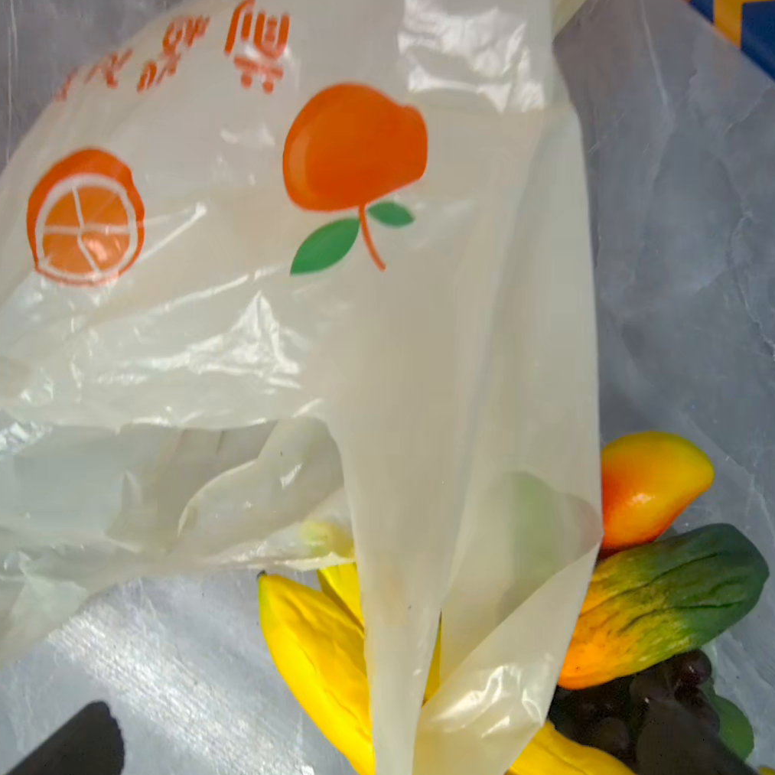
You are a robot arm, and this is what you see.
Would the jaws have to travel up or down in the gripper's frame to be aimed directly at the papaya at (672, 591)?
down
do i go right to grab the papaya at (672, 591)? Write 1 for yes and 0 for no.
1
